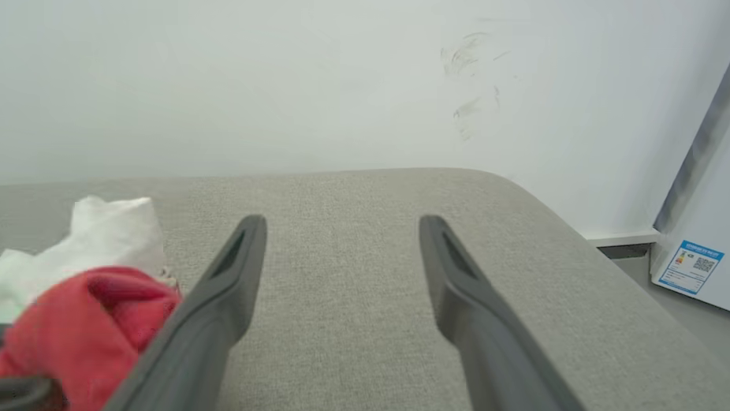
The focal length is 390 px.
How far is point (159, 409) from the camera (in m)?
0.061
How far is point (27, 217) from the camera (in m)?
0.360
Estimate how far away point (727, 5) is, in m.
0.640
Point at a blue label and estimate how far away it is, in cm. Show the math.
Location: (690, 267)
Edges: (670, 289), (701, 246)
Apparent size = √((701 - 670)² + (289 - 246)²) = 53 px
Real size ≈ 11.3 cm
Depth = focal length · real size / apparent size = 390 · 11.3 / 53 = 83.2 cm
